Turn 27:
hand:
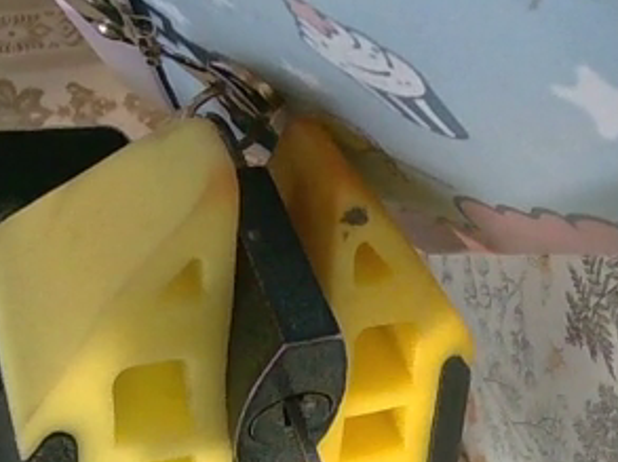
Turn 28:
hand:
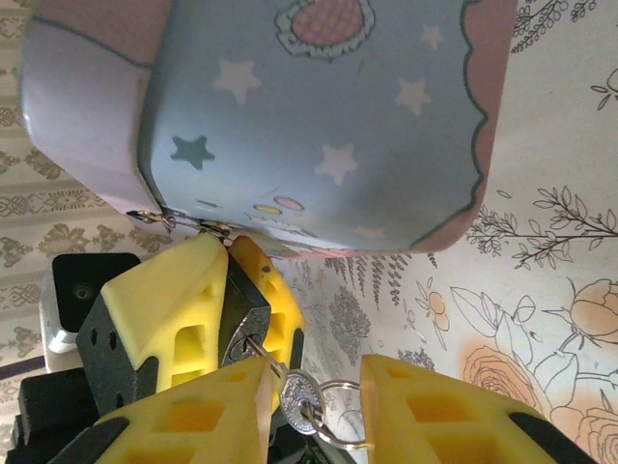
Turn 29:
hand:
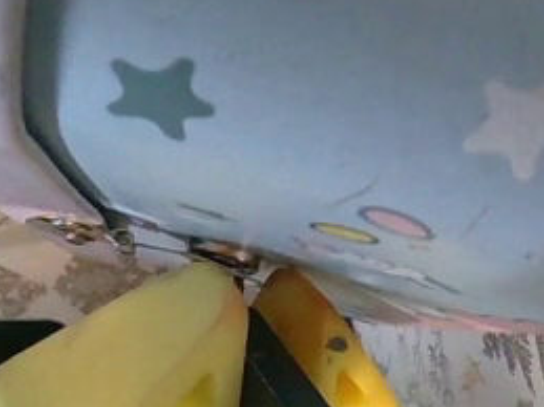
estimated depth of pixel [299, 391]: 4.2 in
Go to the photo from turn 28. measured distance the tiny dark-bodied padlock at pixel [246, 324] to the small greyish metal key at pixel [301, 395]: 1.7 in
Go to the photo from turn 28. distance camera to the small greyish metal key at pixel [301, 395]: 5.3 in
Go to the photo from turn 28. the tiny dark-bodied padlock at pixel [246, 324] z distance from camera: 4.4 in
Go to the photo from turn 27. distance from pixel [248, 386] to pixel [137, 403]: 0.5 in
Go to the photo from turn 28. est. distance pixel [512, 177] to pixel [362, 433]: 9.0 in
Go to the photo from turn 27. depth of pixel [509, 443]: 15.9 in
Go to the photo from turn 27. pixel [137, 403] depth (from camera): 3.8 in
